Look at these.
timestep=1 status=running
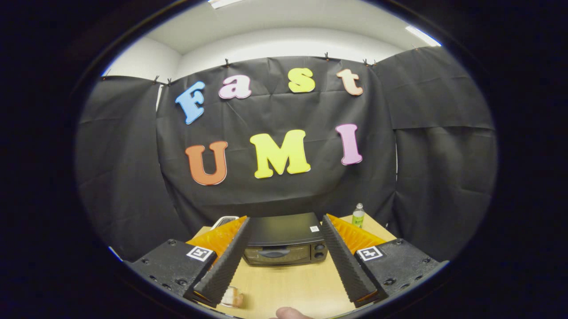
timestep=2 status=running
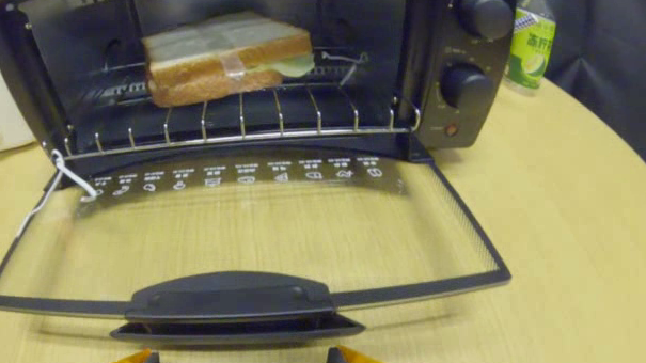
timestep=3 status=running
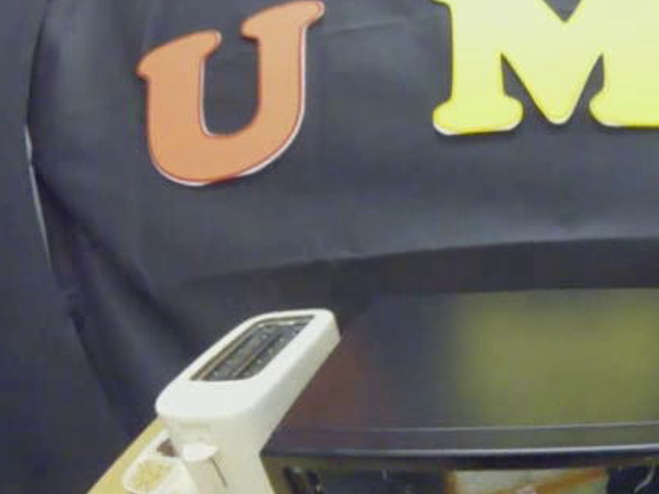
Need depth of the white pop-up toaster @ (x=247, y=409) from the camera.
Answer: 383 millimetres
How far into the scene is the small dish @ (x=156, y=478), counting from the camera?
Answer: 526 millimetres
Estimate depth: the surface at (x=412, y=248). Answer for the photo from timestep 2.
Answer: 186 millimetres
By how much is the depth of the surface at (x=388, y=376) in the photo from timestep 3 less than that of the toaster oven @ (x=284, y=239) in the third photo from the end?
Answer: 141 millimetres
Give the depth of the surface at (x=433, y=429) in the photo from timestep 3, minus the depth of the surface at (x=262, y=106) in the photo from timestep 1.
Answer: -657 millimetres
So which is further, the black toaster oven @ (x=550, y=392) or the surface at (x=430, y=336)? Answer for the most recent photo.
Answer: the surface at (x=430, y=336)
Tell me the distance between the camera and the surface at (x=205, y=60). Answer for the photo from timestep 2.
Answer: 177 millimetres
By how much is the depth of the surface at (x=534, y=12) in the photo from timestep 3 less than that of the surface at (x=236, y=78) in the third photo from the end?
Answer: 253 millimetres
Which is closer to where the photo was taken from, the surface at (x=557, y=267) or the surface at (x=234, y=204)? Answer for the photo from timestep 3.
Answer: the surface at (x=557, y=267)
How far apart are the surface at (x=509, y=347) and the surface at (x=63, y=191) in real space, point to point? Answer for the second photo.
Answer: 299 millimetres
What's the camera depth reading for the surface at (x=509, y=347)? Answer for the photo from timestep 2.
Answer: 143 millimetres
